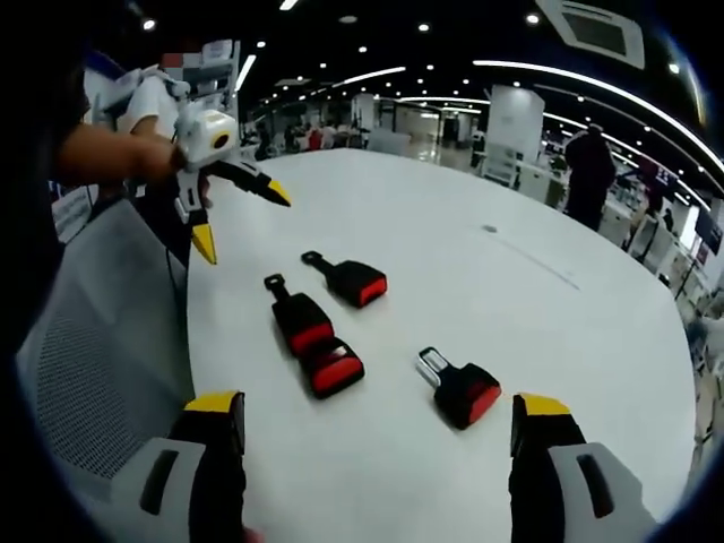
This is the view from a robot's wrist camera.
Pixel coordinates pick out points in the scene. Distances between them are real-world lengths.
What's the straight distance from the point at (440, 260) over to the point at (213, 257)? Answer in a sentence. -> The point at (440, 260) and the point at (213, 257) are 0.340 m apart.
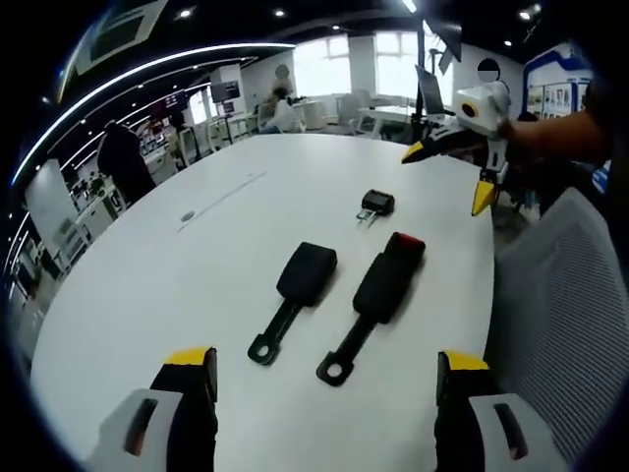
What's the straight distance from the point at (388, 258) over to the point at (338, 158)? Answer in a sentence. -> The point at (388, 258) and the point at (338, 158) are 0.434 m apart.
